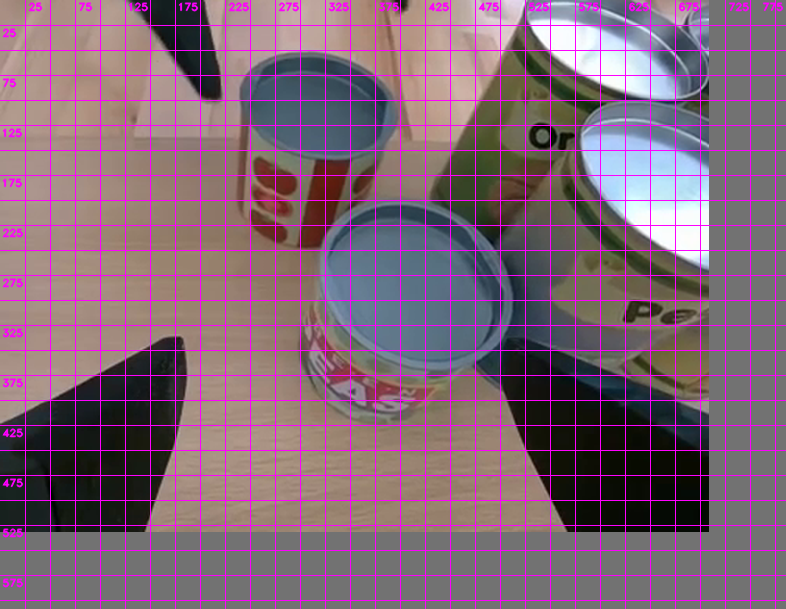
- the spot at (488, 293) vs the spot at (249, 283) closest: The spot at (488, 293)
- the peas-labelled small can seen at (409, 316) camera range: 0.16m
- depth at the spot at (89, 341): 0.19m
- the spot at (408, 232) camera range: 0.18m
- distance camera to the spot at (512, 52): 0.19m
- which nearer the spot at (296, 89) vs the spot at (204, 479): The spot at (204, 479)
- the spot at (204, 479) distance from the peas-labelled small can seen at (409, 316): 0.09m
